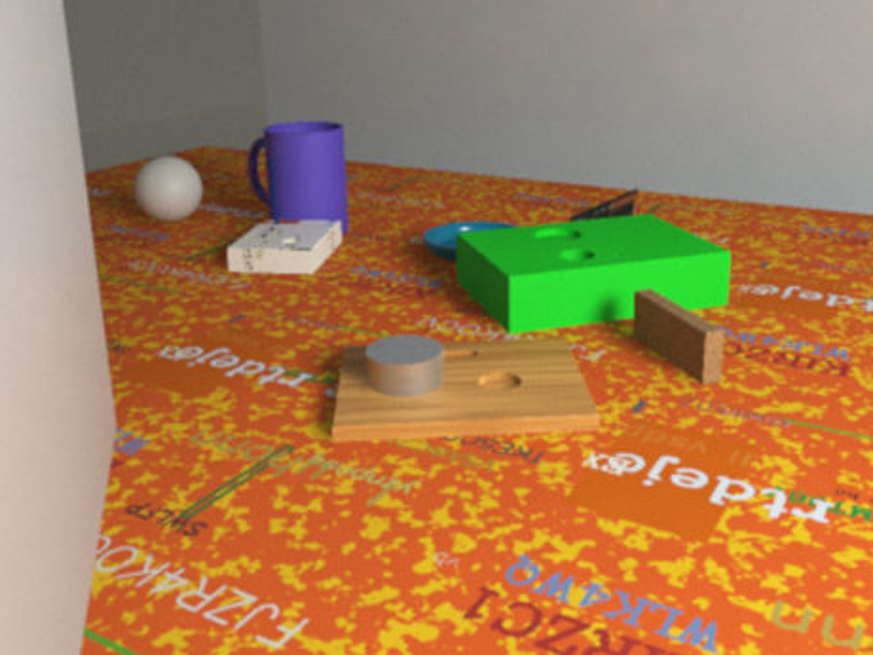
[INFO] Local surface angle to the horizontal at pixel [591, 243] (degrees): 3°
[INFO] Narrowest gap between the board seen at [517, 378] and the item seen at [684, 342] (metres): 0.05m
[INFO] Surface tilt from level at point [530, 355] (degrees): 0°
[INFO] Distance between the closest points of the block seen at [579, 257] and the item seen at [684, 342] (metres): 0.03m
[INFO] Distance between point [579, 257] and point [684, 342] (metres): 0.14m
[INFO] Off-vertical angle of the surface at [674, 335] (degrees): 0°
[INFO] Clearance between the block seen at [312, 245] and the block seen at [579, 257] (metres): 0.12m
